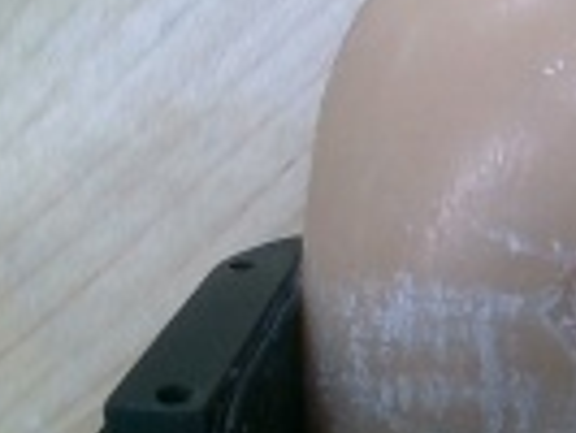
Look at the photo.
Measure the straight-line distance from the spot at pixel (41,158) to the spot at pixel (19,227). Measure in centimeters.
About 0.9 cm
Distance, the spot at pixel (158,45) to the spot at pixel (270,123) (centimeters)?
About 1.6 cm
Is the spot at pixel (41,158) less than 6 cm from the camera?
No
farther from camera: the spot at pixel (270,123) or the spot at pixel (197,409)?
The spot at pixel (270,123)
Between the spot at pixel (361,348) and the spot at pixel (158,45), which is at greater depth?
The spot at pixel (158,45)
How far from the spot at pixel (197,409) is the spot at pixel (500,36) (centimeters)?
About 3.4 cm
